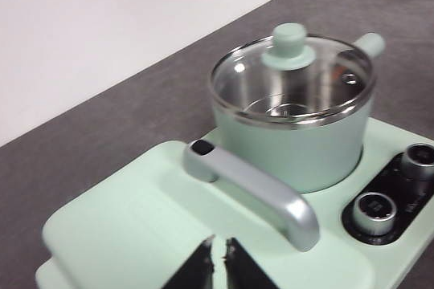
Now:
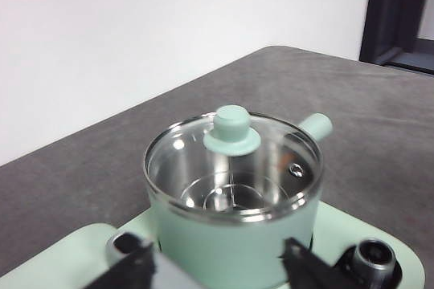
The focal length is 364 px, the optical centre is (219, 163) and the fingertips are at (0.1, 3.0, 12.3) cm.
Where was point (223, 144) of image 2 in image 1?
[281, 60]
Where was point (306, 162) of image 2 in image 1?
[358, 75]
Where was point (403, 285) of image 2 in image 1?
out of view
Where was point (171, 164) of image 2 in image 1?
[234, 85]
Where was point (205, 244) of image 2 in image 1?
[269, 148]
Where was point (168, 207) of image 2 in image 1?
[234, 118]
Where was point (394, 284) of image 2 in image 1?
out of view
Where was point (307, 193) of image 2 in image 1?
[359, 98]
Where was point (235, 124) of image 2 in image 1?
[293, 39]
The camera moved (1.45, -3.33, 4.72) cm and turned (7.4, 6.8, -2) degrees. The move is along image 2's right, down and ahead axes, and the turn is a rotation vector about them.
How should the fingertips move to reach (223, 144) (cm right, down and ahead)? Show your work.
Same point in image 1: (281, 60)
Lens distortion: small
Without the rotation = (281, 60) rotated by (-7.4, -6.8, 2) degrees = (239, 112)
Shift in y = 112 - 144 = -32 px
Pixels from centre = 112 - 163 = -51 px
Depth = (focal length * move down - pixels from centre * move ahead) / shift = (364 * (-3.33) - (-51) * 4.72) / (-32) = (-1212.12 - (-240.72)) / (-32) = -971.4 / (-32) = 30.4 cm
Right of the camera = (x - centre x) * depth / focal length = (223 - 219) * 30.4 / 364 = 0.3 cm
Down from the camera = (y - centre y) * depth / focal length = (144 - 163) * 30.4 / 364 = -1.6 cm
Offset = (right, down, depth) - fingertips = (0.3, -1.6, 30.4) - (0.1, 3.0, 12.3) = (0.2, -4.6, 18.1) cm
If I closed now, would that point be between the fingertips? no
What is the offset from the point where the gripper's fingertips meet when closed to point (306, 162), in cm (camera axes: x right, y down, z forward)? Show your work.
Same point in image 1: (358, 75)
Lens distortion: small
Without the rotation = (358, 75) rotated by (-7.4, -6.8, 2) degrees = (310, 130)
Shift in y = 130 - 162 = -32 px
Pixels from centre = 130 - 163 = -33 px
Depth = (focal length * move down - pixels from centre * move ahead) / shift = (364 * (-3.33) - (-33) * 4.72) / (-32) = (-1212.12 - (-155.76)) / (-32) = -1056.36 / (-32) = 33.0 cm
Right of the camera = (x - centre x) * depth / focal length = (306 - 219) * 33.0 / 364 = 7.9 cm
Down from the camera = (y - centre y) * depth / focal length = (162 - 163) * 33.0 / 364 = -0.1 cm
Offset = (right, down, depth) - fingertips = (7.9, -0.1, 33.0) - (0.1, 3.0, 12.3) = (7.8, -3.1, 20.7) cm
If I closed now, would that point be between the fingertips? no
